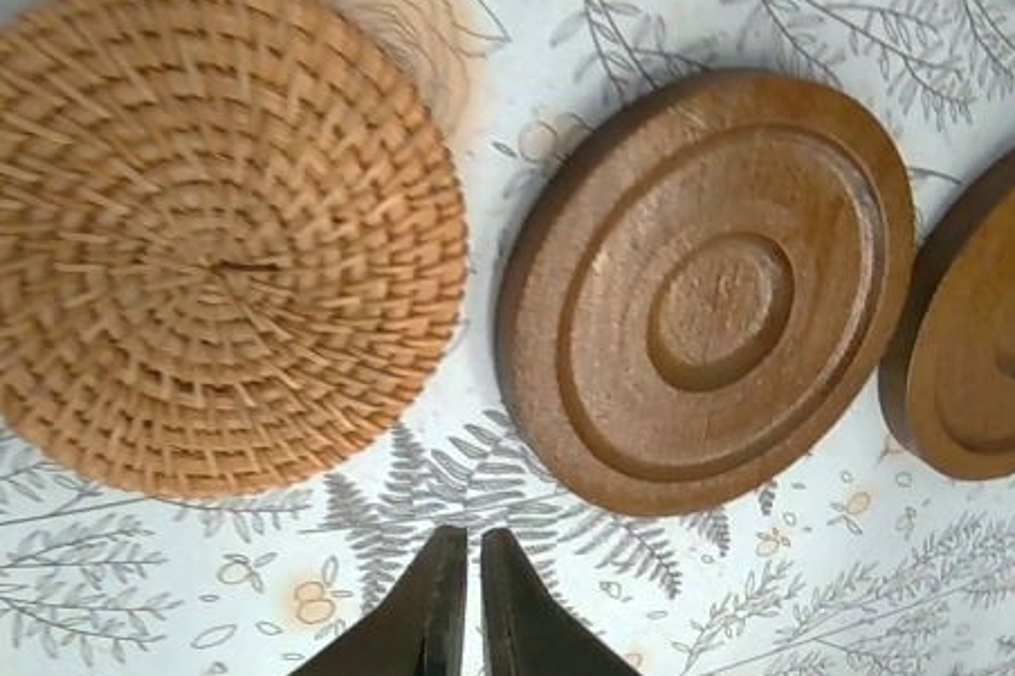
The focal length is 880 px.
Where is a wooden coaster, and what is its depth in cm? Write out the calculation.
Position in the image: (706, 275)
Edges: (539, 452), (873, 119)
Apparent size = sqrt((873 - 539)^2 + (452 - 119)^2) = 472 px
Real size ≈ 10.5 cm
Depth = focal length * real size / apparent size = 880 * 10.5 / 472 = 19.6 cm
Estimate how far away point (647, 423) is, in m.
0.213
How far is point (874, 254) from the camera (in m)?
0.211
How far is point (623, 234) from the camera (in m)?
0.183
